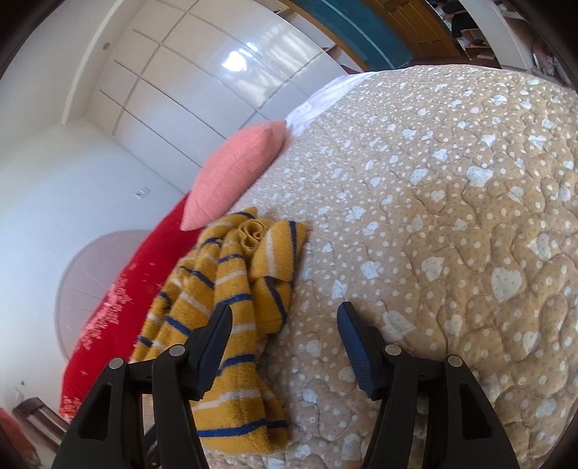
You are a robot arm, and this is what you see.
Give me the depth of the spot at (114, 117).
around 160.2 centimetres
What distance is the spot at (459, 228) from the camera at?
around 14.2 centimetres
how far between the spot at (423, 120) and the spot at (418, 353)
around 31.0 centimetres
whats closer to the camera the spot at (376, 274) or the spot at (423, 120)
the spot at (376, 274)
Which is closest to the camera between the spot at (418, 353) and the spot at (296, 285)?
the spot at (418, 353)
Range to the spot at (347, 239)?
around 25.5 centimetres
